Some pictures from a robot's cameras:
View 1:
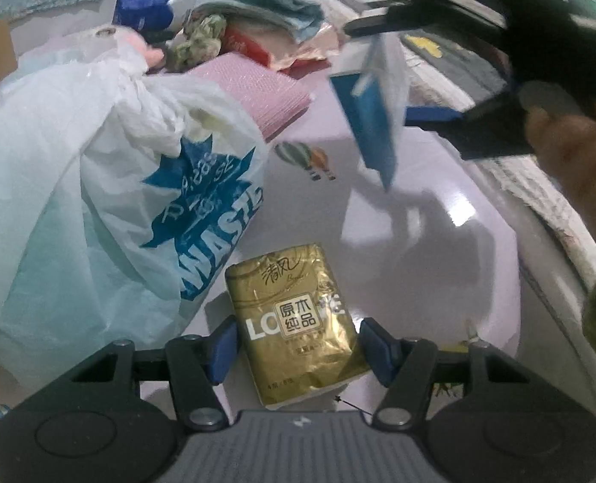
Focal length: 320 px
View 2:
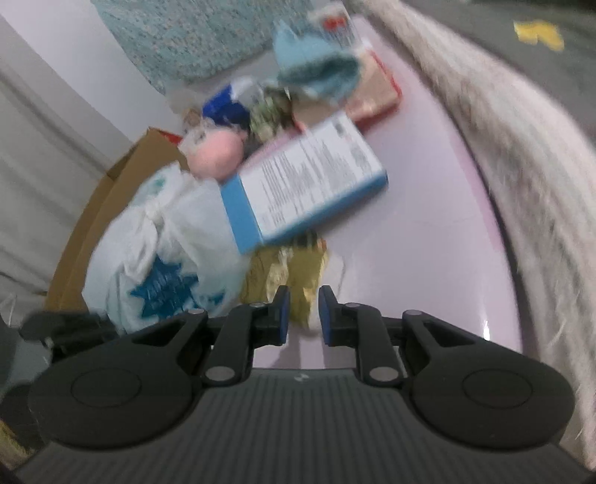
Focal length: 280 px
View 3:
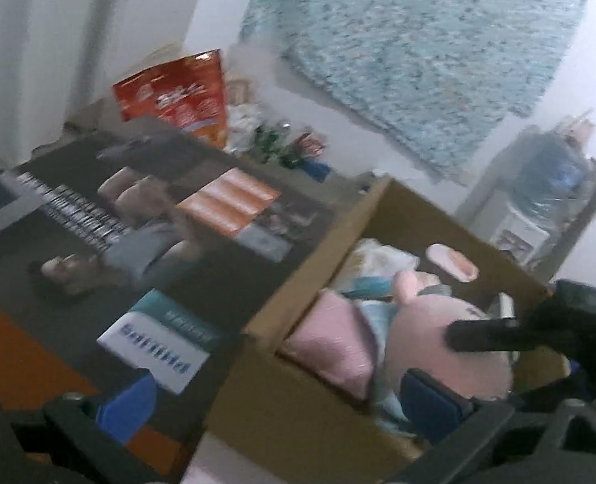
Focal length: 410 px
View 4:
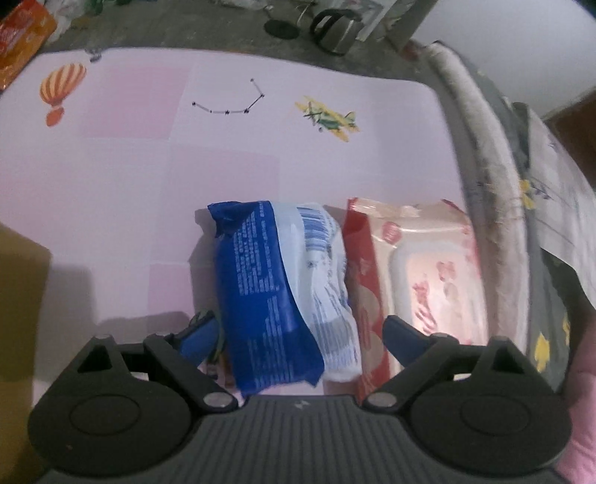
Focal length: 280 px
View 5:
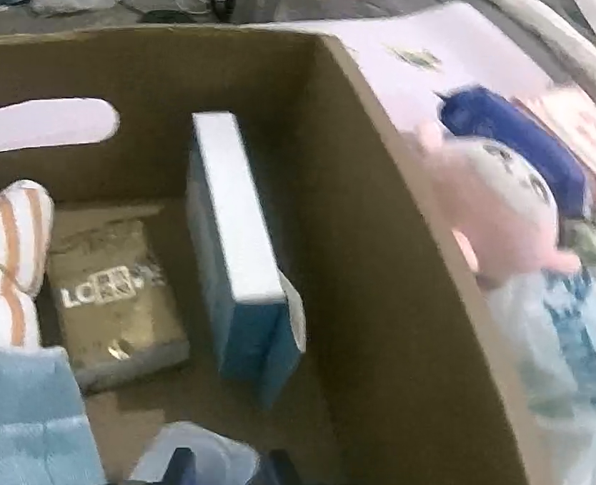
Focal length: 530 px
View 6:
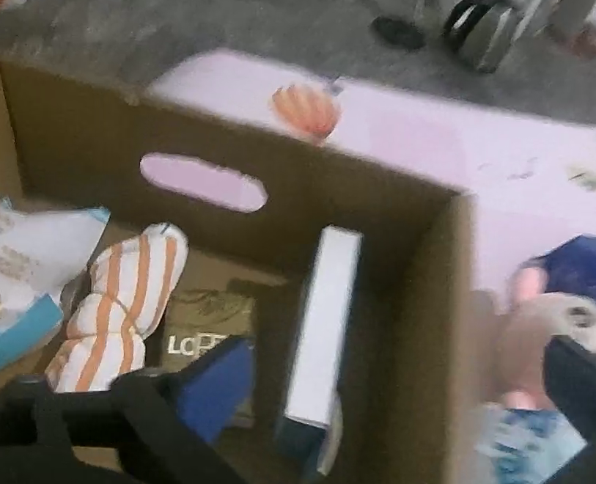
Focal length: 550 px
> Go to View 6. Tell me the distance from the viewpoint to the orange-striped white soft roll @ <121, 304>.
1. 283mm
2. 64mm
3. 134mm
1.
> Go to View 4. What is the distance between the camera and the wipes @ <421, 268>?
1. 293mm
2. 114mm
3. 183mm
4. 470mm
3.
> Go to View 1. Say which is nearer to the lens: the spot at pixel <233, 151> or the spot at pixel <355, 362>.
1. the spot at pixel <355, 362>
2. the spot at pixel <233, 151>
1.
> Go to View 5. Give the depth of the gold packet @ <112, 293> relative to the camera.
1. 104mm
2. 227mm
2.
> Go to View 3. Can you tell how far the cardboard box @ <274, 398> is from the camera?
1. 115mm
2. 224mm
2.
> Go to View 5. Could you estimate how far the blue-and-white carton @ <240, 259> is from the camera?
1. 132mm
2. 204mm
2.
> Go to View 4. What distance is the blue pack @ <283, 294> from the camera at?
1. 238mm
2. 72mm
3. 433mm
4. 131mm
4.
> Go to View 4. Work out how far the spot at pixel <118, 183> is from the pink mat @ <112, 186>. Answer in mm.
5mm.
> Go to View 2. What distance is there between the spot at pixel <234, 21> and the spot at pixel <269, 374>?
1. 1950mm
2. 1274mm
1.
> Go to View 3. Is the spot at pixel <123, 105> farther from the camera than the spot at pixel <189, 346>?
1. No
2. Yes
2.
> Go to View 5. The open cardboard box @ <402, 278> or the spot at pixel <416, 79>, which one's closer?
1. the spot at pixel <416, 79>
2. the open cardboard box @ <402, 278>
2.
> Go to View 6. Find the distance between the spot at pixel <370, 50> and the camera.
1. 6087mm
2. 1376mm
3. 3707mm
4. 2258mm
2.
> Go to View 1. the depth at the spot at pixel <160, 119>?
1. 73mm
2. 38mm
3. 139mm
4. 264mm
3.
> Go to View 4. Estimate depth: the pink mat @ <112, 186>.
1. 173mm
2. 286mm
1.
